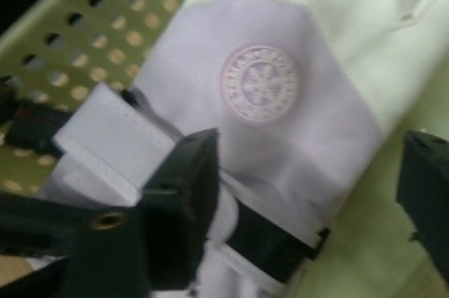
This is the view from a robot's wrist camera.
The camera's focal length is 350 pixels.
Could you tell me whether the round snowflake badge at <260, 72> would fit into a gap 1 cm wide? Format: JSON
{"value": false}
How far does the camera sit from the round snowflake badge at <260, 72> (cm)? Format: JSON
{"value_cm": 12.8}
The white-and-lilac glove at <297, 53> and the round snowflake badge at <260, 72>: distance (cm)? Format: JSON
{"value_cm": 1.5}
